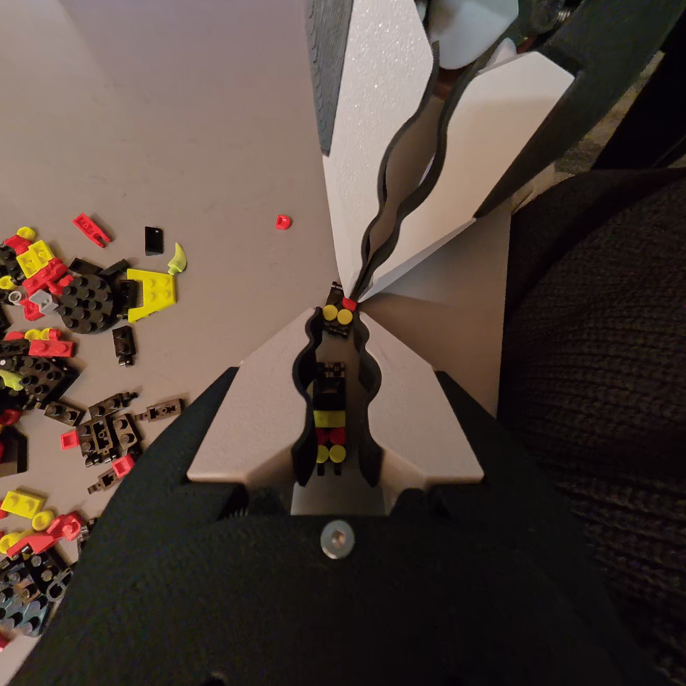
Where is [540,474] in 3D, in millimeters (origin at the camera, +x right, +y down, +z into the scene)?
(44, 29, 65)

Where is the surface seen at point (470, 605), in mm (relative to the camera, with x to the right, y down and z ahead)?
(19, 39, 43)

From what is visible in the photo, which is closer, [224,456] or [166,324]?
[224,456]

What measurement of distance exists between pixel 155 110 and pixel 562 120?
0.229 meters

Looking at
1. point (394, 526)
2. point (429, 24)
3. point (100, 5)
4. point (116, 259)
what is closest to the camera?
point (394, 526)

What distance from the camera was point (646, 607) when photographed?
0.075 metres

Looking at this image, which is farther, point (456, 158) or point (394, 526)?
point (456, 158)

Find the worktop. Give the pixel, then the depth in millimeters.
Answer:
(185,148), 181 millimeters

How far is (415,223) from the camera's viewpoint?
0.354 ft

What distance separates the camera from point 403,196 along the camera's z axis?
176mm

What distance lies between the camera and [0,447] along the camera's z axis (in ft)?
0.454

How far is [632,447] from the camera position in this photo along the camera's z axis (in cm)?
9.3

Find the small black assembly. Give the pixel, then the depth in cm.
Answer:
[337,322], 15.2 cm

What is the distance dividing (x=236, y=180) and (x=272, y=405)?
158 millimetres

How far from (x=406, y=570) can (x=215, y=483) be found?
42 mm

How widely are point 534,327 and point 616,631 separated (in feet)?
0.420

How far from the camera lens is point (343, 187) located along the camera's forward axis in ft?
0.344

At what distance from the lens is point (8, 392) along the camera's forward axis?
144 mm

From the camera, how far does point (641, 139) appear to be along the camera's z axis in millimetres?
241
